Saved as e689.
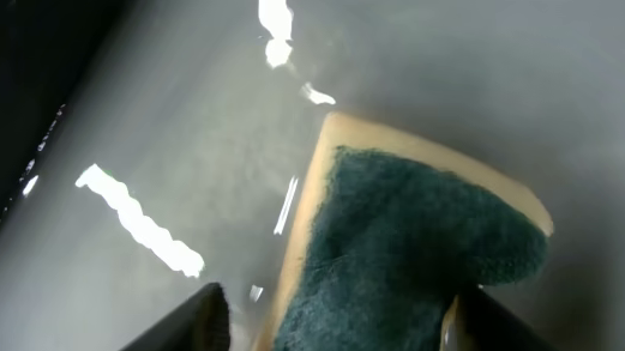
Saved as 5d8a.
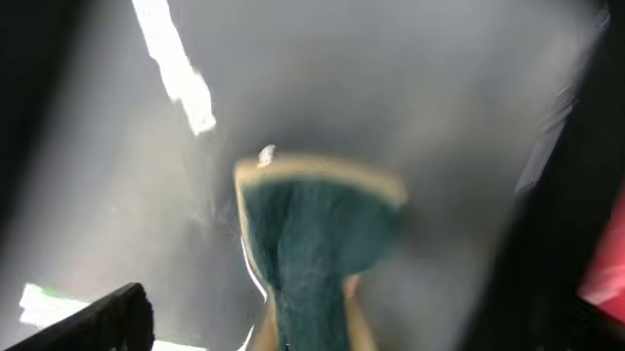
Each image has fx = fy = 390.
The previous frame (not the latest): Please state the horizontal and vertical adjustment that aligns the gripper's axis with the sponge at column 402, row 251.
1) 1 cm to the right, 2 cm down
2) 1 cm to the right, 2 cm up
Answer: 2) 1 cm to the right, 2 cm up
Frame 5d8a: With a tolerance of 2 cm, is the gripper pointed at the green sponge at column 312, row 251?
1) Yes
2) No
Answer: 1) Yes
